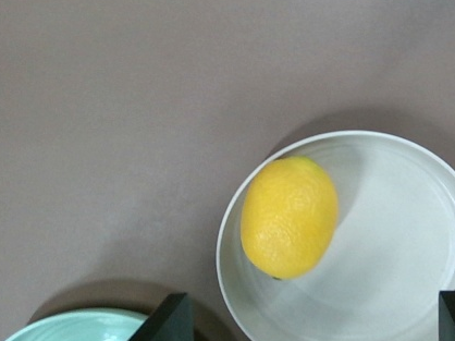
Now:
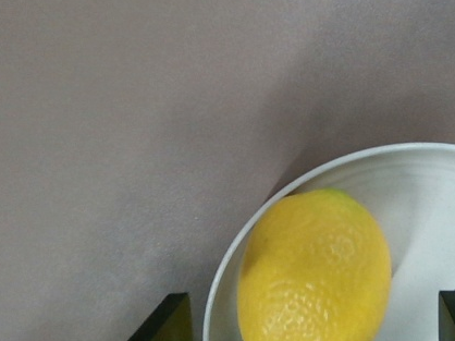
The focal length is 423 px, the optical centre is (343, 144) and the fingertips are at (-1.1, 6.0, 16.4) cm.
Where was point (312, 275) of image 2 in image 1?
[287, 205]
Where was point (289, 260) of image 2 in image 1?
[273, 196]
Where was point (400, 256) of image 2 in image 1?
[349, 205]
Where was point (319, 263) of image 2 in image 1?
[291, 198]
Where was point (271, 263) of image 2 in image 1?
[263, 197]
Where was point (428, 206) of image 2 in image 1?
[368, 173]
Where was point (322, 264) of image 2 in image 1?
[293, 199]
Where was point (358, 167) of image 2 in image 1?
[324, 144]
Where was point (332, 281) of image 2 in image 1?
[299, 210]
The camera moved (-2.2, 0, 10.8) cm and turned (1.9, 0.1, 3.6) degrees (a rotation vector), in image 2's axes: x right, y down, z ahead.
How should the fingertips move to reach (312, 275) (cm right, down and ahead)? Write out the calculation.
Match in image 1: (287, 205)
Lens distortion: small
With the camera's turn undone = (287, 205) rotated by (-1.9, -0.1, -3.6) degrees = (290, 223)
Parallax in y = 223 − 275 = -52 px
Pixels from centre = 223 − 144 = 79 px
Depth = (focal length × move down − pixels from centre × move ahead) ÷ parallax = (423 × 0 − 79 × 10.8) ÷ (-52) = (0 − 853.2) ÷ (-52) = -853.2 ÷ (-52) = 16.4 cm
Right of the camera = (x − centre x) × depth ÷ focal length = (312 − 343) × 16.4 ÷ 423 = -1.2 cm
Down from the camera = (y − centre y) × depth ÷ focal length = (275 − 144) × 16.4 ÷ 423 = 5.1 cm
Offset = (right, down, depth) − fingertips = (-1.2, 5.1, 16.4) − (-1.1, 6.0, 16.4) = (-0.1, -0.9, 0.0) cm
Is that point where the fingertips would close? yes
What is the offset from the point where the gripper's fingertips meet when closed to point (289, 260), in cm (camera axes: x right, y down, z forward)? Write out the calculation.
Match in image 1: (273, 196)
Lens distortion: small
With the camera's turn undone = (273, 196) rotated by (-1.9, -0.1, -3.6) degrees = (276, 215)
Parallax in y = 215 − 260 = -45 px
Pixels from centre = 215 − 144 = 71 px
Depth = (focal length × move down − pixels from centre × move ahead) ÷ parallax = (423 × 0 − 71 × 10.8) ÷ (-45) = (0 − 766.8) ÷ (-45) = -766.8 ÷ (-45) = 17.0 cm
Right of the camera = (x − centre x) × depth ÷ focal length = (289 − 343) × 17.0 ÷ 423 = -2.2 cm
Down from the camera = (y − centre y) × depth ÷ focal length = (260 − 144) × 17.0 ÷ 423 = 4.7 cm
Offset = (right, down, depth) − fingertips = (-2.2, 4.7, 17.0) − (-1.1, 6.0, 16.4) = (-1.1, -1.3, 0.6) cm
Is that point where the fingertips would close? maybe
